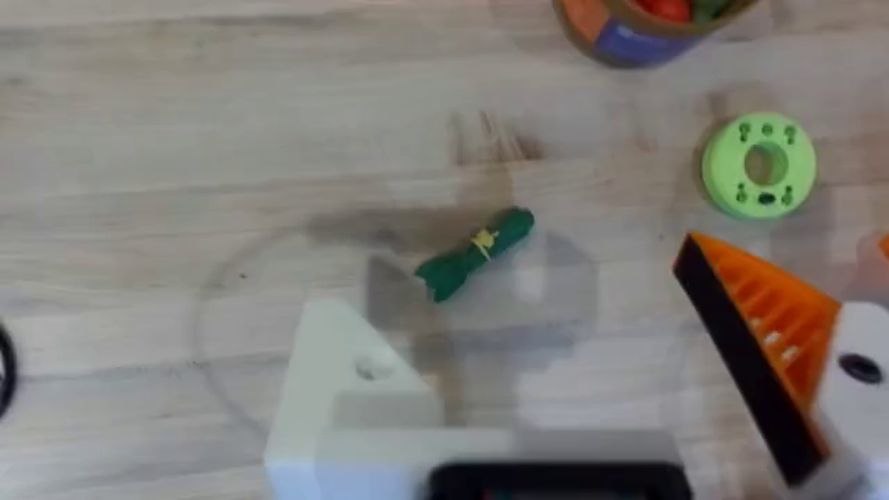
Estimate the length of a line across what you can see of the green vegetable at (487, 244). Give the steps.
Real size ≈ 10.6 cm
Edges: (427, 286), (532, 214)
Size in the image = √((532 − 427)² + (286 − 214)²) = 127 px
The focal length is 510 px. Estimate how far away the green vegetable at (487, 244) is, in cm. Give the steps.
Depth = focal length × real size ÷ size in the image = 510 × 10.6 ÷ 127 = 42.6 cm
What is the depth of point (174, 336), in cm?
40.0
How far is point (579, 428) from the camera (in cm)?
41.4
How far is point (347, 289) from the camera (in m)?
0.412
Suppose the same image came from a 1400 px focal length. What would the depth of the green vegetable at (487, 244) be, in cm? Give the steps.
Depth = focal length × real size ÷ size in the image = 1400 × 10.6 ÷ 127 = 116.9 cm
